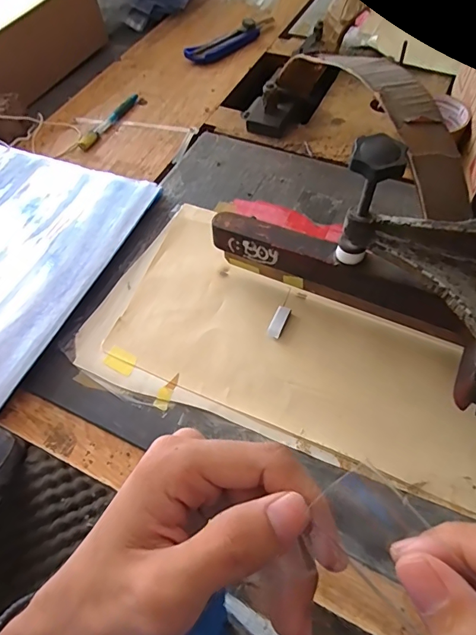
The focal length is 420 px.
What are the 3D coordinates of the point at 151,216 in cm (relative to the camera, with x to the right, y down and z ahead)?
(-10.1, -11.8, 49.4)

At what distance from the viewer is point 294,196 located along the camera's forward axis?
501mm

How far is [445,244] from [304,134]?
347 mm

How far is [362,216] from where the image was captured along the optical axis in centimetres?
30.6

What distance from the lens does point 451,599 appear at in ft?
0.403

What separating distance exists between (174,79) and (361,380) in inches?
22.28

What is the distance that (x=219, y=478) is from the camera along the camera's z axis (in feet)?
0.512

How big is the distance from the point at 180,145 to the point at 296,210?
0.656 feet

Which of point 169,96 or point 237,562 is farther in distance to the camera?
point 169,96

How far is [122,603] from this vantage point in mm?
141

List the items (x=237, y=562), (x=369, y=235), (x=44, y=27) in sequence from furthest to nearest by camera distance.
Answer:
(x=44, y=27) > (x=369, y=235) > (x=237, y=562)

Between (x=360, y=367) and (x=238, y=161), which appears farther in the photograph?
(x=238, y=161)

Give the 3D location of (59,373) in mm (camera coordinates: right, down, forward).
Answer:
(-164, 51, 388)

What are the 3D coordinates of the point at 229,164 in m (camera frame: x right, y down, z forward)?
(-0.010, -0.196, 0.540)

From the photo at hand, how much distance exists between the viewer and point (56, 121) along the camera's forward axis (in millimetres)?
615

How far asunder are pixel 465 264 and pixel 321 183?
25.7 cm

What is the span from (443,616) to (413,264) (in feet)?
0.728

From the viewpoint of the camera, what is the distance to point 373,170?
256mm

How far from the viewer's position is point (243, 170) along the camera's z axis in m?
0.530

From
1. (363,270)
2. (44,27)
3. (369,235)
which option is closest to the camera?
(369,235)

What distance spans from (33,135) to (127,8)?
36.7 centimetres

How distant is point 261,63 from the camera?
0.687 meters

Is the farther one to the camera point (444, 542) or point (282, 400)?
point (282, 400)
